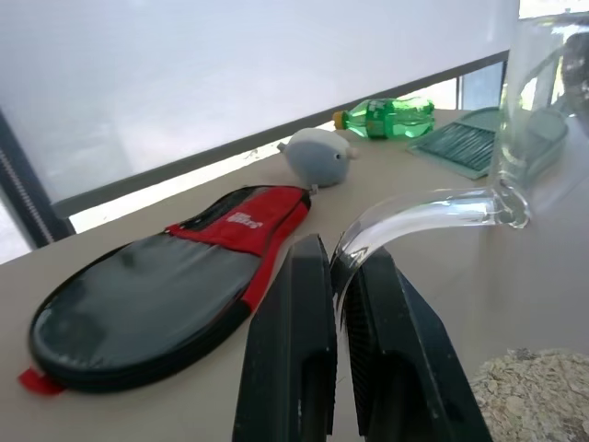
Prompt: Which one's nearer, the spot at pixel (15, 43) or the spot at pixel (53, 396)?
Response: The spot at pixel (53, 396)

Prompt: Which one's nearer, the spot at pixel (331, 331) or the spot at pixel (220, 149)?
Response: The spot at pixel (331, 331)

Prompt: Which one's nearer, the spot at pixel (304, 318) or the spot at pixel (560, 393)?
Response: The spot at pixel (304, 318)

Prompt: Find the depth of the spot at pixel (238, 322).
Response: 261mm

Prompt: What is the distance between the spot at pixel (220, 149) and the spot at pixel (304, 318), measured point to point?
Response: 694mm

